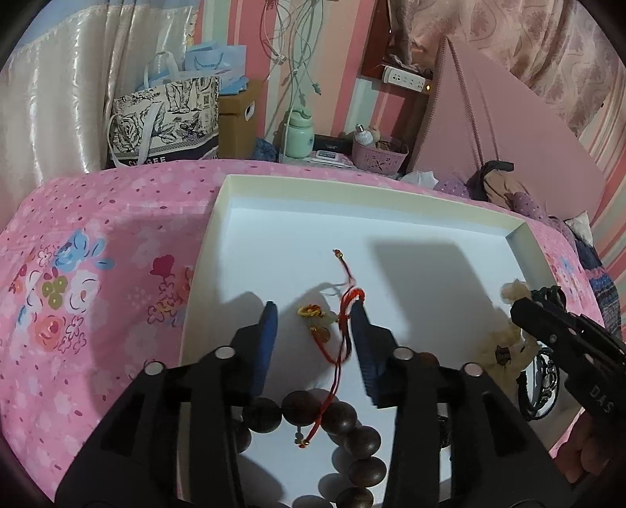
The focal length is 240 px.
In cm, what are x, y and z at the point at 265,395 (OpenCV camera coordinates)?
(-2.5, 7.7, 10.9)

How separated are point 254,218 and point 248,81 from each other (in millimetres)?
620

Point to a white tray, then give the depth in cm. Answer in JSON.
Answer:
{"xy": [391, 211], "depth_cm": 19.5}

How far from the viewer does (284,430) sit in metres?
0.098

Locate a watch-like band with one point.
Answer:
(544, 383)

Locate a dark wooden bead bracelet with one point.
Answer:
[352, 426]

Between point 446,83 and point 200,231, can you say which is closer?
point 200,231

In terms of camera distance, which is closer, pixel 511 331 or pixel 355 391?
pixel 355 391

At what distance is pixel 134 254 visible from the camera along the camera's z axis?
141mm

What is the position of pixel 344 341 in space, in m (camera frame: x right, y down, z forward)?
(0.018, 0.055, 0.135)

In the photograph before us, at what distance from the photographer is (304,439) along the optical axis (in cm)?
9.4

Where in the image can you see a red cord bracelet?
(344,324)

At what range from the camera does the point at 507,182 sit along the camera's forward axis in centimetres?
69.6

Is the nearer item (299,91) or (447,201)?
(447,201)

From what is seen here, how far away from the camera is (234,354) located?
75 mm

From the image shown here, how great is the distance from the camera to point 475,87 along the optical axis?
532 millimetres

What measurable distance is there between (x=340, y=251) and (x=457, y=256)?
11.5cm

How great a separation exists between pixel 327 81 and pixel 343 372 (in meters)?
0.819

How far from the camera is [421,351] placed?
0.450ft

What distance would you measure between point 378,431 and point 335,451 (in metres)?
0.027

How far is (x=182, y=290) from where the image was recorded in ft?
0.447
